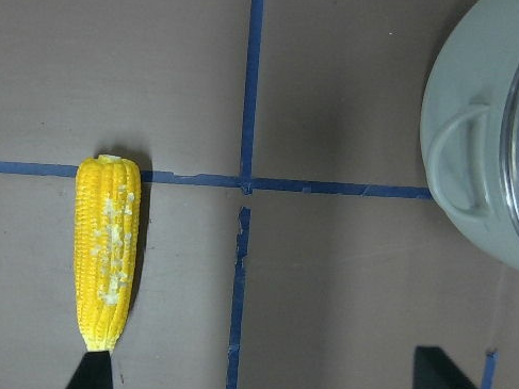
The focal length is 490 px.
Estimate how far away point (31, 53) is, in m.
0.404
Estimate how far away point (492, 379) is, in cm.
46.2
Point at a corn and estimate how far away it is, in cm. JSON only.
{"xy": [107, 180], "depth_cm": 38.0}
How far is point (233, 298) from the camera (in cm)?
44.6
